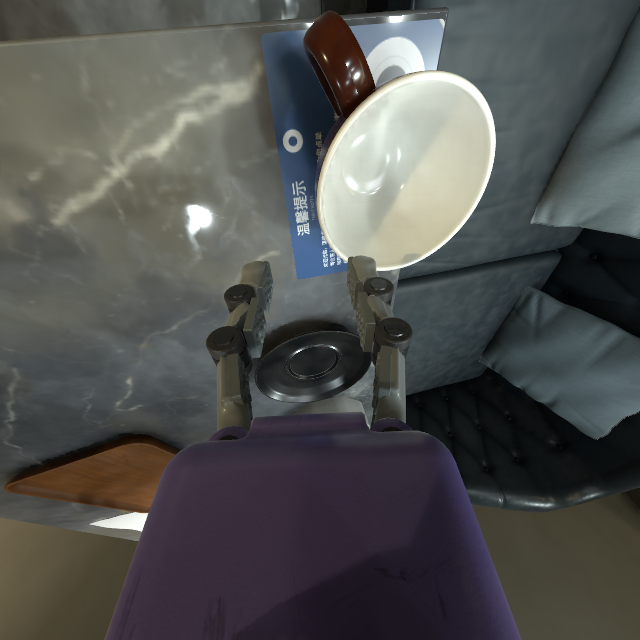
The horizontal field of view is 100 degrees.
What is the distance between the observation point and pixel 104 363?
28.6 cm

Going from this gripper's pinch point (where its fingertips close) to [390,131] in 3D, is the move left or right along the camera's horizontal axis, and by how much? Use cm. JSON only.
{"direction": "right", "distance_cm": 5.3}

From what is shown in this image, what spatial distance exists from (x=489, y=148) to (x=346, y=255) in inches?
3.80

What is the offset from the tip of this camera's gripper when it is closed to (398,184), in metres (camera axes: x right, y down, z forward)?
(0.066, -0.090, 0.078)

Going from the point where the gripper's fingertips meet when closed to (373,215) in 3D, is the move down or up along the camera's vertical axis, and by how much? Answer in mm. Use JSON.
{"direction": "up", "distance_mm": 68}

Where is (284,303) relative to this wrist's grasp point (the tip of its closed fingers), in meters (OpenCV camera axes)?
(-0.033, -0.002, 0.155)

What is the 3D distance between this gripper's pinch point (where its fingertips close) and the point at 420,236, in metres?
0.113

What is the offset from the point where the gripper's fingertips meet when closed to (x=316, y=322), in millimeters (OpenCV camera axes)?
(1, 18, 186)

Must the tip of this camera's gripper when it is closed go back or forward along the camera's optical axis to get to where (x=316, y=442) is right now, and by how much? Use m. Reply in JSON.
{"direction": "back", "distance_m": 0.072}

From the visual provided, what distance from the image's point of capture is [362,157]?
19.3cm

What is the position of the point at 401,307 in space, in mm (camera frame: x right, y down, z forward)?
(247, -38, 807)

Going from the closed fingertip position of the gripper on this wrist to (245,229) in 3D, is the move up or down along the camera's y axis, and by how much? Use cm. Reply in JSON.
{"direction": "up", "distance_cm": 5.9}

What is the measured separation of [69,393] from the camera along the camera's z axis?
306 mm

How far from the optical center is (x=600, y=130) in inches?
20.09

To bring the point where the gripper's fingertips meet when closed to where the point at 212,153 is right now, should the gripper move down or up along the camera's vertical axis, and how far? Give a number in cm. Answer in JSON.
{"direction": "up", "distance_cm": 9.6}

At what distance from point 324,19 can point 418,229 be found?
12.8cm

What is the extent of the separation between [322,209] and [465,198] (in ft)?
0.322

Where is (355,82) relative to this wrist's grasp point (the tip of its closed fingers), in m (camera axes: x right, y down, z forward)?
(0.020, -0.089, -0.012)

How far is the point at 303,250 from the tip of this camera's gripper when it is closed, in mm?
125

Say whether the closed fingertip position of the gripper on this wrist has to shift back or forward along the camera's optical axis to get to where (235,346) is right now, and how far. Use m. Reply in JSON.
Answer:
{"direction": "back", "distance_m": 0.037}
